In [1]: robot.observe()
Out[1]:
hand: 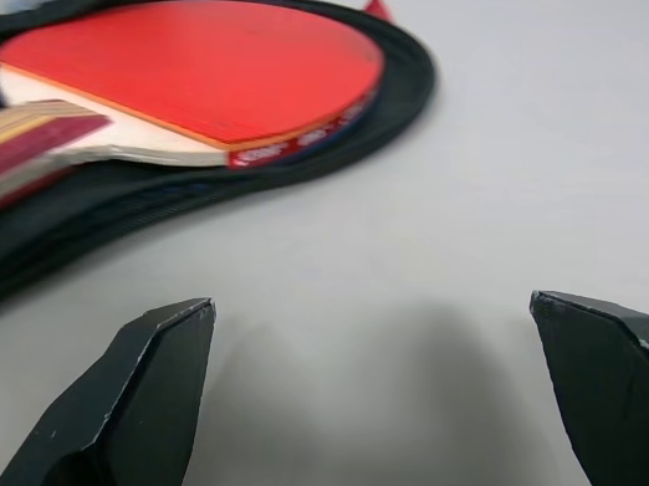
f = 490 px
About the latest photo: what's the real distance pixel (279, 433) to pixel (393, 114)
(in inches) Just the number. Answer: 5.5
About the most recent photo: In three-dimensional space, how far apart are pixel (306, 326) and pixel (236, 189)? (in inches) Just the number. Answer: 2.0
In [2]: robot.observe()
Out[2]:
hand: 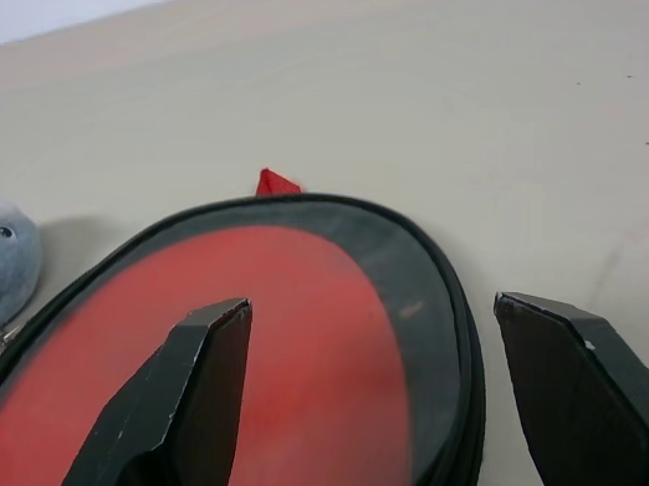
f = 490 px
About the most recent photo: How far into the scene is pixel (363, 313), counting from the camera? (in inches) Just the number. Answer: 6.7
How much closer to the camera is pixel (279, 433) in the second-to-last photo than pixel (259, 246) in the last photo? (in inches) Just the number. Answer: 4.3
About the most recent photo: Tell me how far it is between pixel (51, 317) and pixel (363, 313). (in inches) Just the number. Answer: 5.9
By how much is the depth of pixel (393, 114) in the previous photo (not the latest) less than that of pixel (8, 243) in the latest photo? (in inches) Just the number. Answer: 1.3
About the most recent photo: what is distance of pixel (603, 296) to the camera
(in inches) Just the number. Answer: 6.4
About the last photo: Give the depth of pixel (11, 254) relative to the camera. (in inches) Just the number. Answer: 9.2
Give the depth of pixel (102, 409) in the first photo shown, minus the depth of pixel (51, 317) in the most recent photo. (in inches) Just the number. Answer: -6.4
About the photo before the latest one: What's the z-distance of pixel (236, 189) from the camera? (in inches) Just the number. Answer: 6.0
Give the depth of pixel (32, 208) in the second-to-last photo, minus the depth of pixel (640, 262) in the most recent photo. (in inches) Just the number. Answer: -1.3
